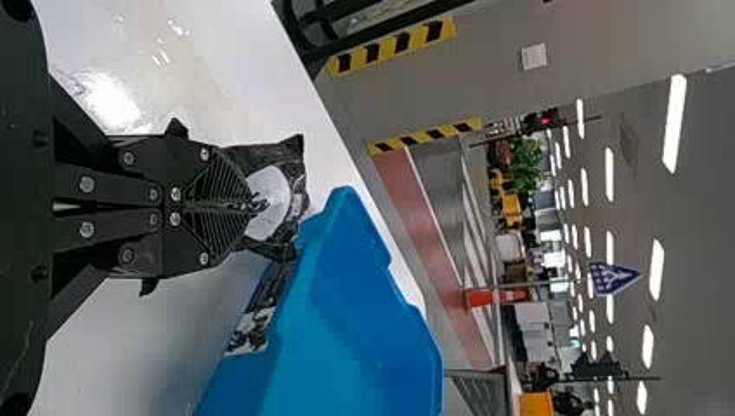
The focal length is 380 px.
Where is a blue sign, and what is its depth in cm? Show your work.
Position in the image: (612, 278)
Endpoints: (614, 264), (614, 293)
Apparent size = 293 − 264 = 29 px
True size ≈ 34.6 cm
Depth = focal length × true size / apparent size = 380 × 34.6 / 29 = 453.4 cm
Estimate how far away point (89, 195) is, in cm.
11.2
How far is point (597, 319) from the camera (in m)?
7.499
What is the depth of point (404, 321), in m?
0.455
